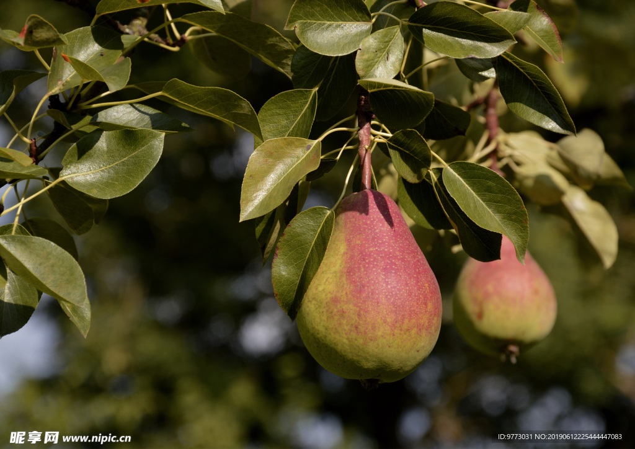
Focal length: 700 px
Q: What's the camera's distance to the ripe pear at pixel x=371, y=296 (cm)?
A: I'd say 33.5 cm.
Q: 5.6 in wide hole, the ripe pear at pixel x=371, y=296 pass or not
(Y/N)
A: Y
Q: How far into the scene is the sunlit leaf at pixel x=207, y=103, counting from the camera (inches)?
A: 13.7 in or so.
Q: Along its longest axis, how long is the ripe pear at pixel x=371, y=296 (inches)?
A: Somewhere around 3.7 in.
